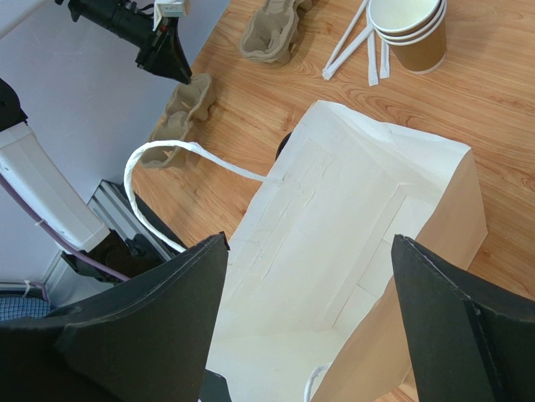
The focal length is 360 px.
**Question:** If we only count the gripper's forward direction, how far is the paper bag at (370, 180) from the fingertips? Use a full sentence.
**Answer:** The gripper's remaining advance to be level with the paper bag at (370, 180) is 17.3 centimeters.

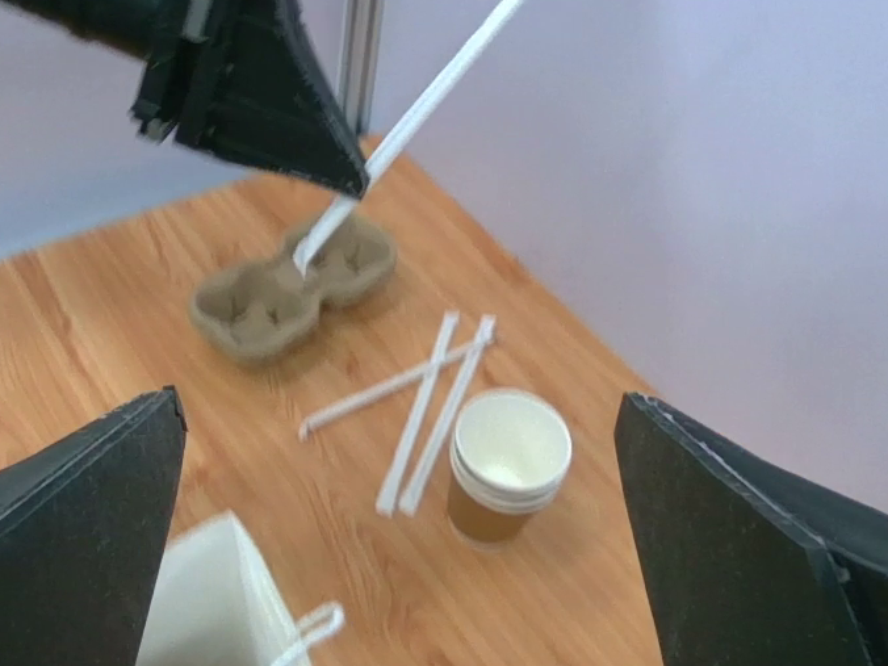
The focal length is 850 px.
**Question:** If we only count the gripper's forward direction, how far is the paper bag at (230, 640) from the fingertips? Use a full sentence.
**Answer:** The gripper's remaining advance to be level with the paper bag at (230, 640) is 7.3 centimeters.

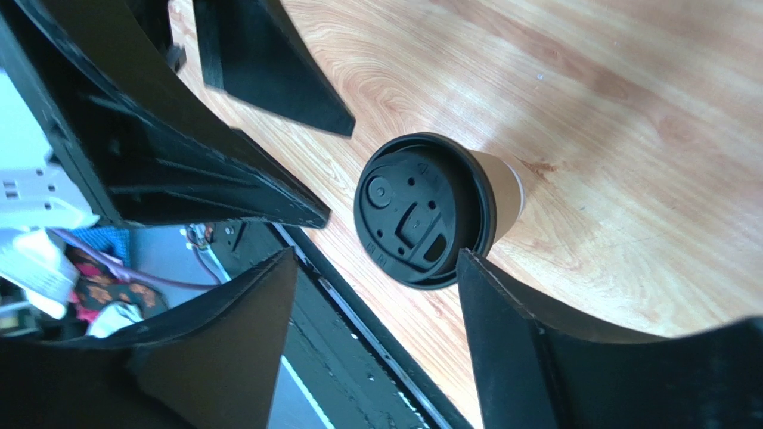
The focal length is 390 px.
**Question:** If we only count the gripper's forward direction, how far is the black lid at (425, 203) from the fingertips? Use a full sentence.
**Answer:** The gripper's remaining advance to be level with the black lid at (425, 203) is 4.9 centimeters.

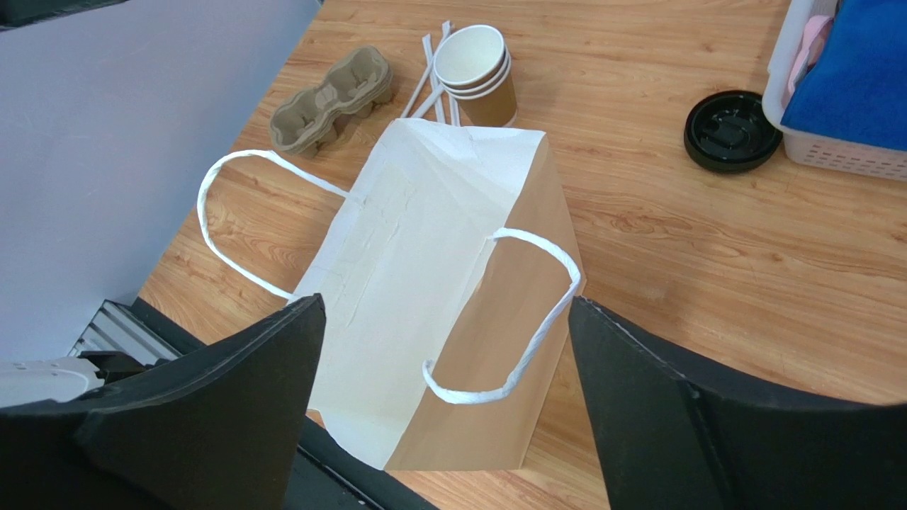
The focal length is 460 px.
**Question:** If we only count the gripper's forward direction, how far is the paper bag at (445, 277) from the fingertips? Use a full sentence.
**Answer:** The gripper's remaining advance to be level with the paper bag at (445, 277) is 18.2 centimeters.

